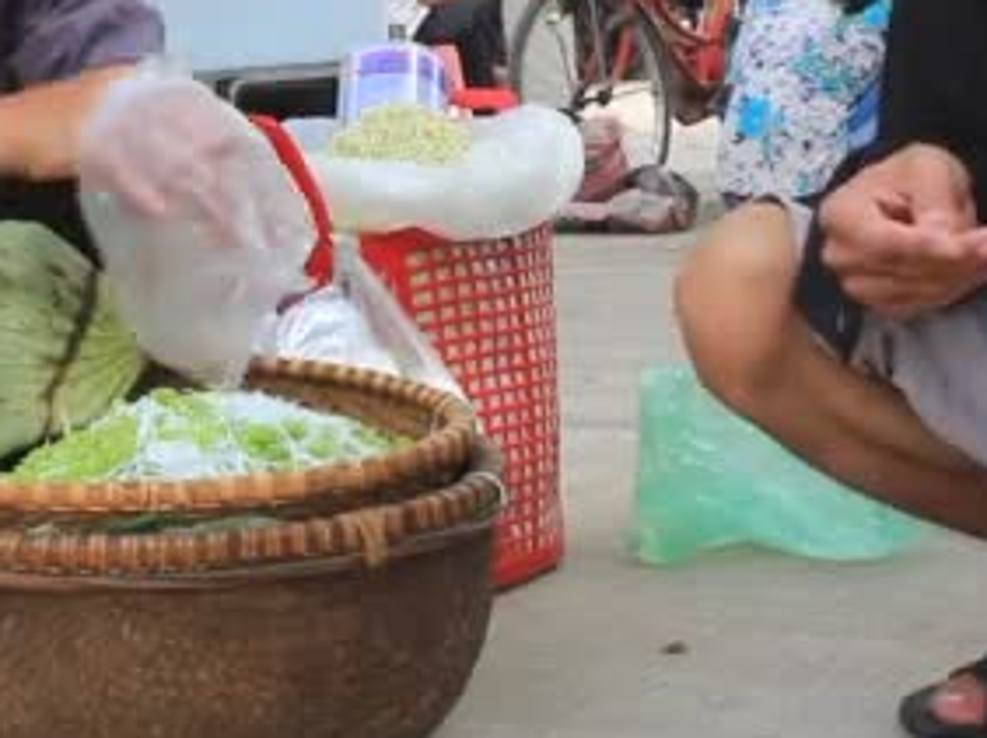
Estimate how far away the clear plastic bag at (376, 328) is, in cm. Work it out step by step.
Edge pixels: (263, 347), (464, 391)
Physical size ≈ 22.4 cm
Size in the image = √((464 − 263)² + (391 − 347)²) = 206 px
Focal length ≈ 2230 px
Depth = focal length × physical size / size in the image = 2230 × 22.4 / 206 = 242.5 cm
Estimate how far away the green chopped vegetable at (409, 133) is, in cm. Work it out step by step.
Edge pixels: (334, 133), (470, 146)
Physical size ≈ 15.5 cm
Size in the image = √((470 − 334)² + (146 − 133)²) = 137 px
Depth = focal length × physical size / size in the image = 2230 × 15.5 / 137 = 252.3 cm
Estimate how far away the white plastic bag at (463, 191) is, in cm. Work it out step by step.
Edge pixels: (319, 184), (584, 165)
Physical size ≈ 29.8 cm
Size in the image = √((584 − 319)² + (184 − 165)²) = 266 px
Depth = focal length × physical size / size in the image = 2230 × 29.8 / 266 = 249.8 cm
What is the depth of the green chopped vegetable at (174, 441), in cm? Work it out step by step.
Edge pixels: (29, 451), (400, 438)
Physical size ≈ 32.0 cm
Size in the image = √((400 − 29)² + (451 − 438)²) = 371 px
Depth = focal length × physical size / size in the image = 2230 × 32.0 / 371 = 192.3 cm
